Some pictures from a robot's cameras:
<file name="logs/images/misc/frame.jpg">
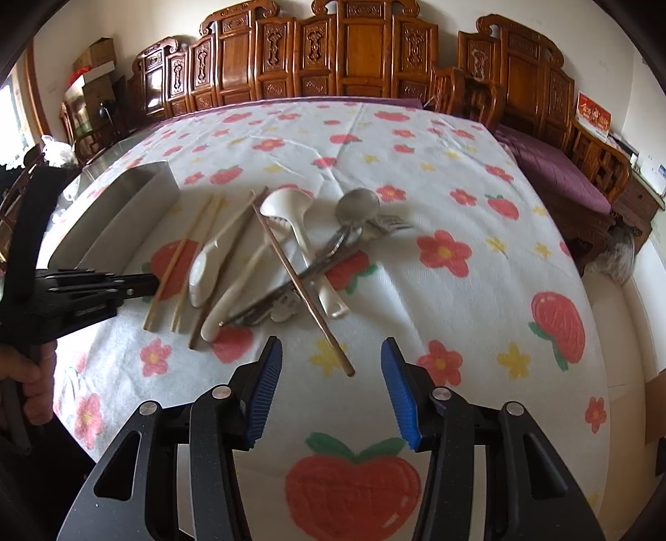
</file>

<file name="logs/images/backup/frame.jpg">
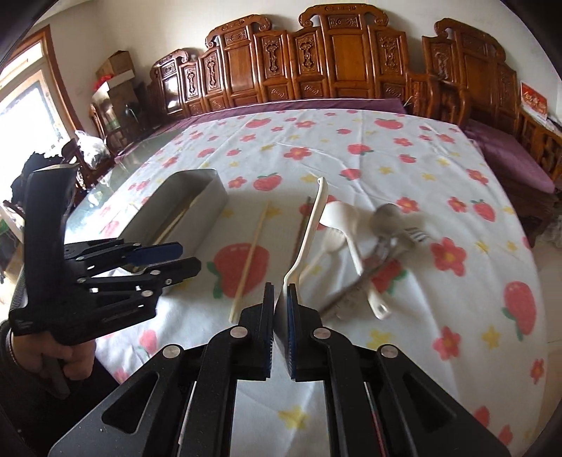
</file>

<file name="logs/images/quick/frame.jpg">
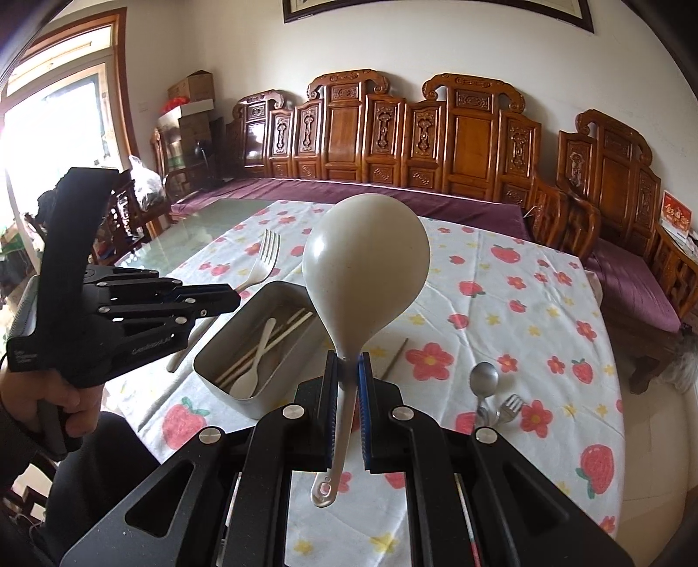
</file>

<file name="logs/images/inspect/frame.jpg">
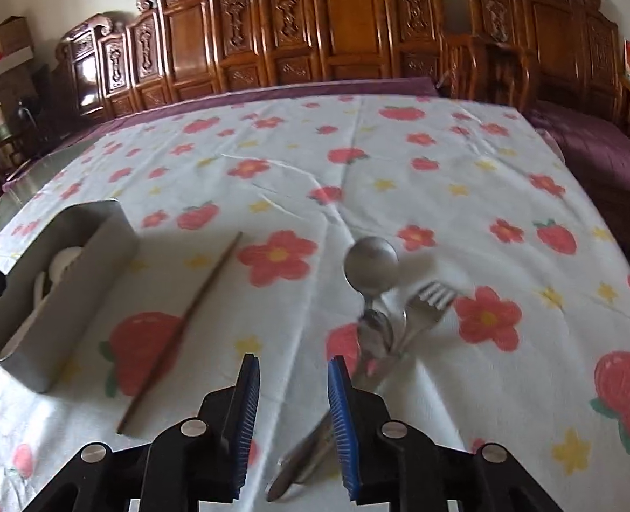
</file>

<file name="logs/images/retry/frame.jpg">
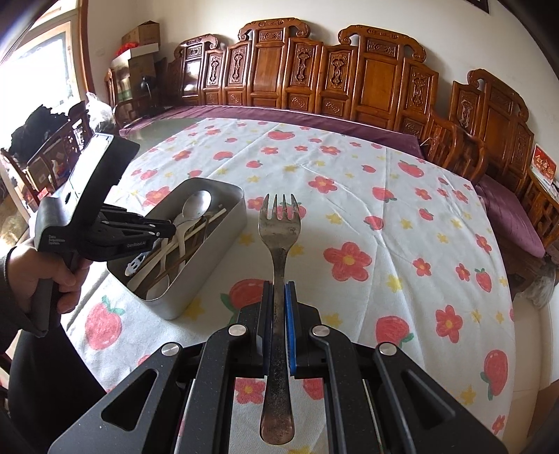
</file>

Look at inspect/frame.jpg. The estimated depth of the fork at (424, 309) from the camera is 21.9 centimetres.
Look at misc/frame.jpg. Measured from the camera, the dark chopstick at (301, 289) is 18.5 centimetres away.
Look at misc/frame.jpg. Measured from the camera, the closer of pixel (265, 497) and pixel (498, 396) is pixel (265, 497).
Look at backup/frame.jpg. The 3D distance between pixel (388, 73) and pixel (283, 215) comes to 117.3 centimetres.
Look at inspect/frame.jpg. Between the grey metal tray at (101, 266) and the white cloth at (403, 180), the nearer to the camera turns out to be the grey metal tray.
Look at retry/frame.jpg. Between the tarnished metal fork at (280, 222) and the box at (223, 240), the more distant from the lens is the box.
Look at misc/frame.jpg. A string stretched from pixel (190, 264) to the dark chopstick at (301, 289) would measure 12.2 centimetres.
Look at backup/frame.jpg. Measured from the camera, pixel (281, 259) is 25.5 centimetres away.
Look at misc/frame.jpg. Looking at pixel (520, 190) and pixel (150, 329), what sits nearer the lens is pixel (150, 329).
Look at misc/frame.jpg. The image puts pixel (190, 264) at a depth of 22.2 centimetres.
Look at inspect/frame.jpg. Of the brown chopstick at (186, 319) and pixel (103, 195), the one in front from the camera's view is the brown chopstick at (186, 319).
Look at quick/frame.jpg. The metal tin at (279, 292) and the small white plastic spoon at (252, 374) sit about 15.4 centimetres from each other.
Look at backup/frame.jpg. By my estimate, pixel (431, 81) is 43.5 centimetres from the camera.
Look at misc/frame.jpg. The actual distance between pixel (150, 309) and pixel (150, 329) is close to 1.9 centimetres.
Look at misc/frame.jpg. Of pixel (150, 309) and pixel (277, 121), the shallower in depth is pixel (150, 309).
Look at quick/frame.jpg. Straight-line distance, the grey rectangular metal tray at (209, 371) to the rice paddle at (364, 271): 34.4 centimetres.
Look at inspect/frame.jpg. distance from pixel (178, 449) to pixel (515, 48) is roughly 89.6 centimetres
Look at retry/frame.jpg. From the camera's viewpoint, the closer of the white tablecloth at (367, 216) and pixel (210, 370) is pixel (210, 370).
